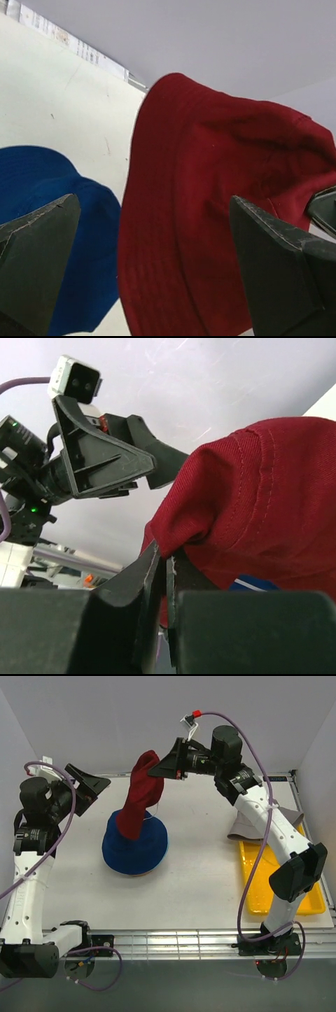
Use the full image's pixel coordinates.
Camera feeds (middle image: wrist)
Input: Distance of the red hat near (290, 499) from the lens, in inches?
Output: Around 4.7in.
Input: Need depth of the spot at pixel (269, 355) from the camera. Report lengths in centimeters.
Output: Around 61.8cm.
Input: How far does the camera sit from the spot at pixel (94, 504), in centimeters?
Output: Around 81.9cm.
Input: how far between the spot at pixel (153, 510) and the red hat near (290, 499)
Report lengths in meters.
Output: Around 0.756m.
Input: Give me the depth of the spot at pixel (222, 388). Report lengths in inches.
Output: Around 25.7in.
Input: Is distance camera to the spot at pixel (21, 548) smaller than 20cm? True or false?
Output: False.
